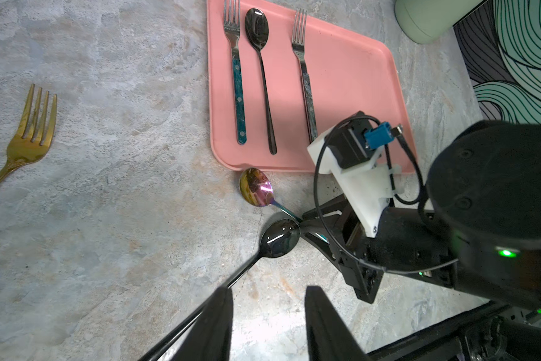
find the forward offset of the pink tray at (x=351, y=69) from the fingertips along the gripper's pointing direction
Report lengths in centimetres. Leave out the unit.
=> 37.5
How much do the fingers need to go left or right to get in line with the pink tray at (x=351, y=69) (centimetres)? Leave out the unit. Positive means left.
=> -15.7
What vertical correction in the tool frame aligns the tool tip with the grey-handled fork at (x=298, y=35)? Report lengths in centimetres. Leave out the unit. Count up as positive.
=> 13.1
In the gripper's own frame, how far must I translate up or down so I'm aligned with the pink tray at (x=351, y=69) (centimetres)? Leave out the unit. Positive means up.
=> 8.2
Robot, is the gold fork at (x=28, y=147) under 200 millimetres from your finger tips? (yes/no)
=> No.
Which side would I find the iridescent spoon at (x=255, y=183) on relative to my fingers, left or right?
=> left
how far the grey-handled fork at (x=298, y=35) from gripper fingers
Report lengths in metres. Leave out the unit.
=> 0.384
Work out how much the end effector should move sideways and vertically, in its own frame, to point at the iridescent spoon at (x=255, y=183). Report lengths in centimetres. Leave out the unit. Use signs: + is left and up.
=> 1.7, -3.0
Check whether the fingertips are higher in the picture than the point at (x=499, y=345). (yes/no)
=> Yes.
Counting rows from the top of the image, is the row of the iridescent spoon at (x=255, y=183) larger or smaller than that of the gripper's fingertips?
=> Smaller.
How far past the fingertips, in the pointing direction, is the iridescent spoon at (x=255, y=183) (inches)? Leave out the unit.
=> 6.1
